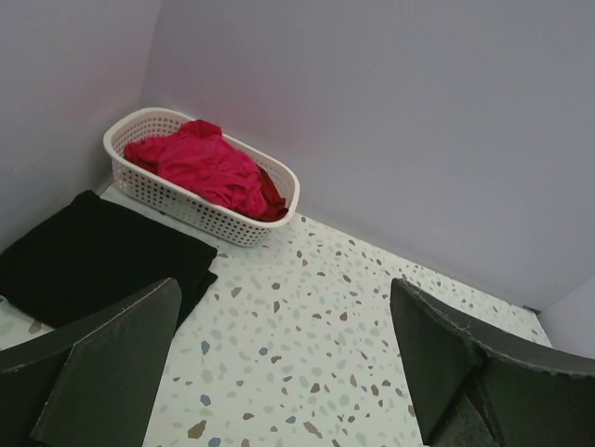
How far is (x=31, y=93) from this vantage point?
1.328 ft

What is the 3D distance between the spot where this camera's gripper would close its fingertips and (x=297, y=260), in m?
0.584

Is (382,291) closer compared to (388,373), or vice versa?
(388,373)

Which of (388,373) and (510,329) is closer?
(388,373)

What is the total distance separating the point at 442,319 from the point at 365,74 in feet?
2.199

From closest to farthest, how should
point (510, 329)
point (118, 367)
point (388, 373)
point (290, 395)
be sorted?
point (118, 367), point (290, 395), point (388, 373), point (510, 329)

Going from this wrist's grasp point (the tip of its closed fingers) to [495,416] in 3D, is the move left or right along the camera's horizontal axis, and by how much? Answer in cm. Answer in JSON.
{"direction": "right", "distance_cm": 4.6}

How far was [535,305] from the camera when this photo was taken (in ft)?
3.377

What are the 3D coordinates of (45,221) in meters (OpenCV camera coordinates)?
(-0.376, -0.008, 0.521)

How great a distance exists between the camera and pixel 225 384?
0.488 meters

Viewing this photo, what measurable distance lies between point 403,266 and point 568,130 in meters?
0.438

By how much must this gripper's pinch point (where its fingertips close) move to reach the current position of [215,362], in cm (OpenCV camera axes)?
(-11.5, 16.5, 35.5)

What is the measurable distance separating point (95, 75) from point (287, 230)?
440mm

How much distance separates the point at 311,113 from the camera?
2.435 ft

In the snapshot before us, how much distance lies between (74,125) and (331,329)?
0.519 m

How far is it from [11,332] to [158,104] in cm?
51.4

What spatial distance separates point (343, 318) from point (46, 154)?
1.748ft

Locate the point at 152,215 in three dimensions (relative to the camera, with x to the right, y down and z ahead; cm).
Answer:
(-26.8, -2.0, 64.4)

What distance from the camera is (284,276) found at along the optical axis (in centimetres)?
68.3

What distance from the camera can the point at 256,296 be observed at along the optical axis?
0.618 m

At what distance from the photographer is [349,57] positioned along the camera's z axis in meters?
0.668

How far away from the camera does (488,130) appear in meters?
0.727

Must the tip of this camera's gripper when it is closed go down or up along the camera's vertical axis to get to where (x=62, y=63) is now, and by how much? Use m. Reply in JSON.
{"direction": "up", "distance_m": 0.224}

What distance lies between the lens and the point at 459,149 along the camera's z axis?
0.757 m

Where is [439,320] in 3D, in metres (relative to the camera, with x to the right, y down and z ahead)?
(0.037, 0.025, 0.098)

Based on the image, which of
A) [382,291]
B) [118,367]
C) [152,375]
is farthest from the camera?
[382,291]

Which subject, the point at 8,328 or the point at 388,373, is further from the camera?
the point at 388,373
